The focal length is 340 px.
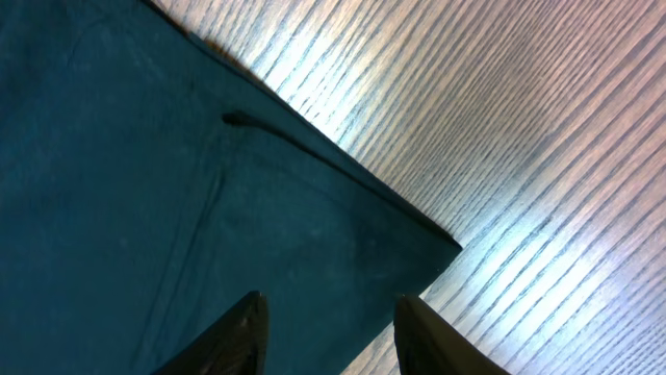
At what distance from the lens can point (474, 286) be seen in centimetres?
20.0

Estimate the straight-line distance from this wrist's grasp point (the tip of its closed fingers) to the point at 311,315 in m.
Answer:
0.134

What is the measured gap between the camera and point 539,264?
19.2cm

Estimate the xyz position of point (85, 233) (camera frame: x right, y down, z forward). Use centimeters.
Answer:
(-16.8, 3.3, 23.0)

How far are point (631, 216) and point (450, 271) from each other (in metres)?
0.099

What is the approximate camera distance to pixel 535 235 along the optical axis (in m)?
0.188

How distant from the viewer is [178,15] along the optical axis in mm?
190

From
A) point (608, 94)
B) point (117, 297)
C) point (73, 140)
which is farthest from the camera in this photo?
point (117, 297)

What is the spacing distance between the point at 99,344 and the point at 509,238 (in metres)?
0.294

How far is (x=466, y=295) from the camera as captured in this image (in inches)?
7.94

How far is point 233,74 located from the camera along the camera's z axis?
192 mm

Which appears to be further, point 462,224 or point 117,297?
point 117,297

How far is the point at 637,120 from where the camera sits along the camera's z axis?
6.66 inches

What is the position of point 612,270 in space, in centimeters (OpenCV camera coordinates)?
(15.8, 4.7, 18.7)

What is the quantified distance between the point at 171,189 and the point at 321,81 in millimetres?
116

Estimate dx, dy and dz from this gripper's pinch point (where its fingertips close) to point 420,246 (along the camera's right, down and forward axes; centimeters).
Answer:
(5.4, 0.1, 10.4)

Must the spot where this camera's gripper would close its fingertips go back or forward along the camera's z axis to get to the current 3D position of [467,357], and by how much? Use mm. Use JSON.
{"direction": "back", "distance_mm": 36}

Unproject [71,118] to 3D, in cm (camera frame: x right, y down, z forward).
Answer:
(-16.5, -4.3, 21.3)

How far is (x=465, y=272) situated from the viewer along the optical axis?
0.199m

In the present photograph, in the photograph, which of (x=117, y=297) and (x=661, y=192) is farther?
(x=117, y=297)

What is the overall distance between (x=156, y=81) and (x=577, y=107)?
0.765ft

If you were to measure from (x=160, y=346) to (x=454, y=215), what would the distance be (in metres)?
0.223

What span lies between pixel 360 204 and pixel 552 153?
0.106m

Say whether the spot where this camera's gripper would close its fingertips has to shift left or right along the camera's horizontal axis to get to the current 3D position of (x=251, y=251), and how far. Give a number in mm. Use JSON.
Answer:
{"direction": "left", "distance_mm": 50}

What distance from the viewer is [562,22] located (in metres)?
0.165

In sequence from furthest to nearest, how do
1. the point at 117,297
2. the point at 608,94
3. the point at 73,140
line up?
the point at 117,297 > the point at 73,140 > the point at 608,94
